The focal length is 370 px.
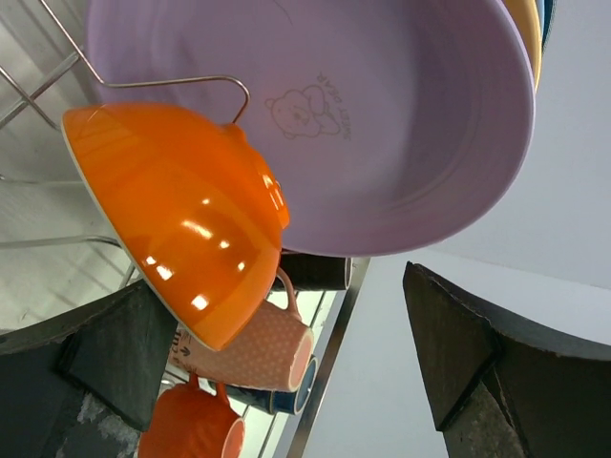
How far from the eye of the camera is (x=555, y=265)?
78.8 cm

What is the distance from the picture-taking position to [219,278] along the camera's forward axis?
129mm

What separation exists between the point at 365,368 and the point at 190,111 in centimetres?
72.7

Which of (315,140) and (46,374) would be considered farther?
(315,140)

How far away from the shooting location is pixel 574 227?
0.687 metres

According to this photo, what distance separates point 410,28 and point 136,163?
104 mm

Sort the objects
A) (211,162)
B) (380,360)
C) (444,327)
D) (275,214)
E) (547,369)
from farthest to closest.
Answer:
(380,360) → (275,214) → (211,162) → (444,327) → (547,369)

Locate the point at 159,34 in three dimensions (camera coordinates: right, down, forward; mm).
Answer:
(-59, -76, 143)

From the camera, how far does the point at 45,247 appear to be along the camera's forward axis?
0.608 feet

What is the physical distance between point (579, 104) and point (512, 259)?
0.396 metres

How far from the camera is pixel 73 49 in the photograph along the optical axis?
17.4 centimetres

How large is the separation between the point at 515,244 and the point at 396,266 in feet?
0.860

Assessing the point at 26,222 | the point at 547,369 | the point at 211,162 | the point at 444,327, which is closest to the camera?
the point at 547,369

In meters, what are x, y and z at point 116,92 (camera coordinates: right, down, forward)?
(-0.089, -0.064, 0.168)

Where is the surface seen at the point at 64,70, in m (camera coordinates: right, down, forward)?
(-0.115, -0.075, 0.171)

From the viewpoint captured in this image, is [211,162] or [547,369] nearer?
[547,369]

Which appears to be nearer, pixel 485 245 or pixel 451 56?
pixel 451 56

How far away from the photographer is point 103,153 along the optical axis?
0.114m

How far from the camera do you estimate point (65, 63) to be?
0.563 feet

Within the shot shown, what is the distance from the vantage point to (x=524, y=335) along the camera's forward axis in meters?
0.075

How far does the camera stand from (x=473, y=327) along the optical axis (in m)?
0.088

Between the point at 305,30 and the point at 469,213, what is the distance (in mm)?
117

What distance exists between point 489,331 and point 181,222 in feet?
0.303
